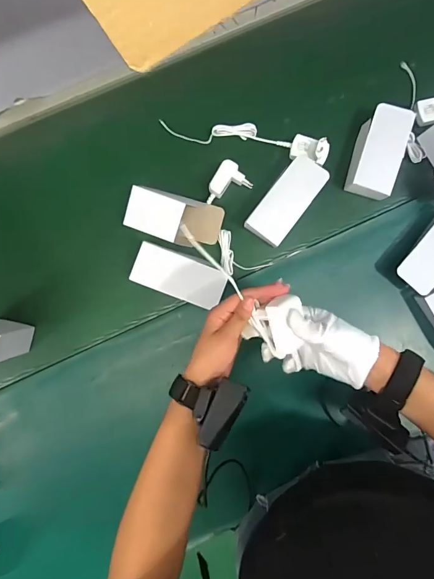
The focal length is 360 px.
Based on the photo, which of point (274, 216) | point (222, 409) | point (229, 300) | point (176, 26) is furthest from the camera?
point (274, 216)

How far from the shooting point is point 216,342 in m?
0.415

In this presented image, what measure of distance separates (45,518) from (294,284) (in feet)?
1.884

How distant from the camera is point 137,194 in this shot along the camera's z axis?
1.816 feet

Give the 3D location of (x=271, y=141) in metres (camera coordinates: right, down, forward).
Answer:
(0.094, -0.255, 0.589)

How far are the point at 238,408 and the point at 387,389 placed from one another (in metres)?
0.161

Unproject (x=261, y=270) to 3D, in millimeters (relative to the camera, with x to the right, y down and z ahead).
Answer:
(76, -35, 593)

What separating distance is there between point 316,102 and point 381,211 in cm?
22.0

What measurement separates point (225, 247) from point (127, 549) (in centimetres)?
39.7

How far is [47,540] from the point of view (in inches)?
26.20

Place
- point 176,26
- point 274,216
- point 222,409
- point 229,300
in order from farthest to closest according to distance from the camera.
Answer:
point 274,216, point 229,300, point 222,409, point 176,26

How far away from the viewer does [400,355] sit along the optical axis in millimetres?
381

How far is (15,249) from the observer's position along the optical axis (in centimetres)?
104.8

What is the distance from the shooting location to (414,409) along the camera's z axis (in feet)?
1.268

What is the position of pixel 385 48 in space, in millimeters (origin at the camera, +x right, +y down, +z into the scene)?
(299, -427, 582)

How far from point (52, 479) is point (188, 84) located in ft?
2.299

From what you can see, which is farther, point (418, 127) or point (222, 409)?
point (418, 127)

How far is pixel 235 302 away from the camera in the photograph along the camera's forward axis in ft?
1.389

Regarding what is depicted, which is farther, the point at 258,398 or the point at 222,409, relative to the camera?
the point at 258,398

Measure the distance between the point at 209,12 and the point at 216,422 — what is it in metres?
0.345

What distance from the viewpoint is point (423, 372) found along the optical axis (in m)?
0.376

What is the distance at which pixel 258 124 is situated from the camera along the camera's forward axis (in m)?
0.589

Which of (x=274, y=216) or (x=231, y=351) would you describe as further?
(x=274, y=216)
